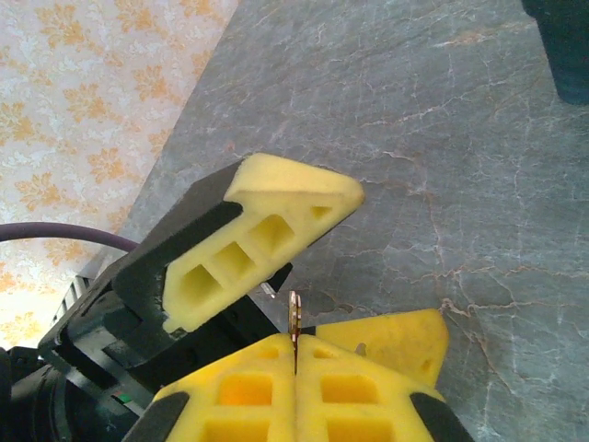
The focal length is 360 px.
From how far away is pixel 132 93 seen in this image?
0.528 meters

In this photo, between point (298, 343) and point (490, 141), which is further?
point (490, 141)

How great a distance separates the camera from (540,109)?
176mm

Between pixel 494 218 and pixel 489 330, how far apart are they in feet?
0.172

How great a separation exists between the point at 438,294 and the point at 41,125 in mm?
534

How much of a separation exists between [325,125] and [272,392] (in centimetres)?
24.1

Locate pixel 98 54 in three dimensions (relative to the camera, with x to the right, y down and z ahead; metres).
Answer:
(-0.274, -0.223, 0.488)

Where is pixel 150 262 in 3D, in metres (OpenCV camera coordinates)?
(-0.038, 0.011, 0.092)

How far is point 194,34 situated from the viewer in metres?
0.552

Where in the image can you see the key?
(294,314)

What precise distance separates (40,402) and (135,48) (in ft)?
1.654

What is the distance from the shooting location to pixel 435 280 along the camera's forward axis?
182 mm

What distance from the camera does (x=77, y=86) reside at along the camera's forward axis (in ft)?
1.595

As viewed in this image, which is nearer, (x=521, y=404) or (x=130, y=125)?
(x=521, y=404)

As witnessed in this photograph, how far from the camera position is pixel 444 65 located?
0.225m

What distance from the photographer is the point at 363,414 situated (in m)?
0.058

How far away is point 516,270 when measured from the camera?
159mm

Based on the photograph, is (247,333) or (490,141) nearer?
(247,333)
